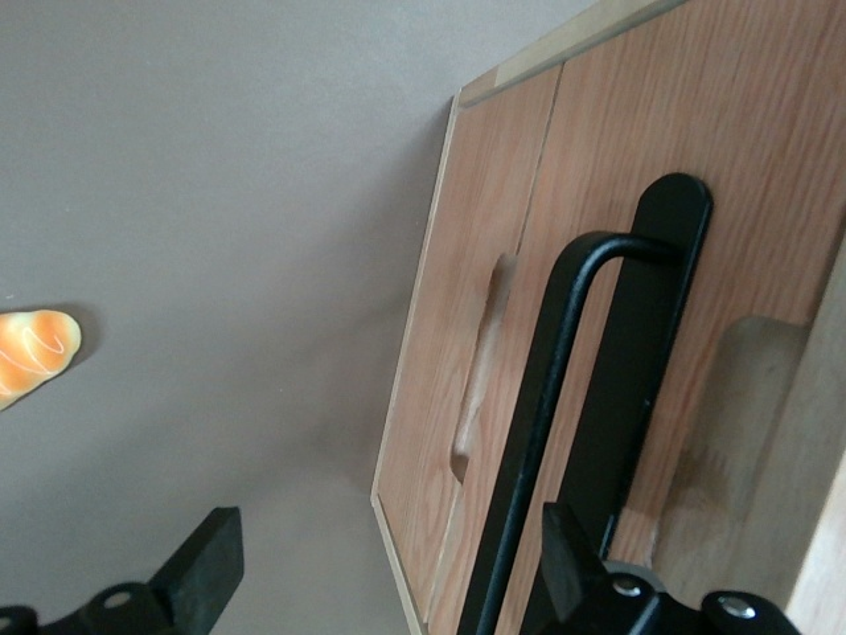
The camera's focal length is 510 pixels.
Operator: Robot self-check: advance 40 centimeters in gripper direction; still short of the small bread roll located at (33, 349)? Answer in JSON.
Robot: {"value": false}
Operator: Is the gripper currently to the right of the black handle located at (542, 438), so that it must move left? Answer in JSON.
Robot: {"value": false}
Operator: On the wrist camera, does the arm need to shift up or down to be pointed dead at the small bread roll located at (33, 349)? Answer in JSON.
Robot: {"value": "up"}
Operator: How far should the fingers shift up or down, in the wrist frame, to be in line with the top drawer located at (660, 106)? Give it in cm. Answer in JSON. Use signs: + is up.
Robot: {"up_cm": 12.1}
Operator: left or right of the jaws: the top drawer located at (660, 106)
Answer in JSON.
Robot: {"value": "right"}
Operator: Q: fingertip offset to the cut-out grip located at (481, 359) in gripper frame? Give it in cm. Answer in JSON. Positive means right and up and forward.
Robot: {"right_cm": 4.0, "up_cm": 1.9, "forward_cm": 9.9}
